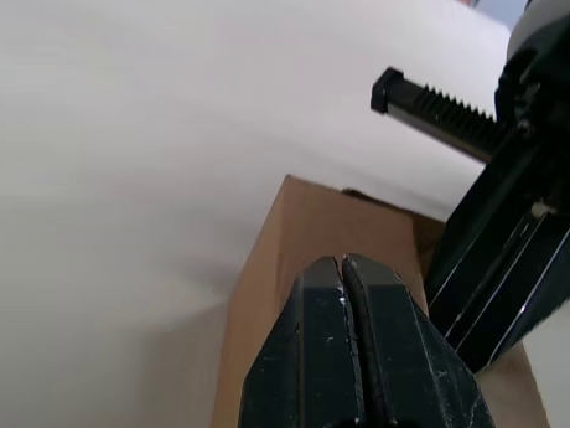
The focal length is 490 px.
Guess how far pixel <342, 205> is from the lens.
1: 6.6 centimeters 2: 11.9 centimeters
2
Depth of pixel <316, 277> from the viewer?
1: 5.4 centimeters 2: 7.8 centimeters 3: 11.1 centimeters 4: 15.9 centimeters
2
What's the range from the camera to pixel <539, 268>?
1: 5.5 centimeters 2: 10.8 centimeters
2
Which sits further from the lens, pixel <476, 123> or pixel <543, 169>?
1: pixel <476, 123> 2: pixel <543, 169>
1
the depth at pixel <392, 218>?
1: 5.6 centimeters 2: 11.9 centimeters 3: 55.0 centimeters 4: 25.6 centimeters
2
distance from camera to pixel <451, 261>?
1: 7.3 centimeters 2: 4.7 centimeters 3: 3.0 centimeters 4: 11.4 centimeters
4
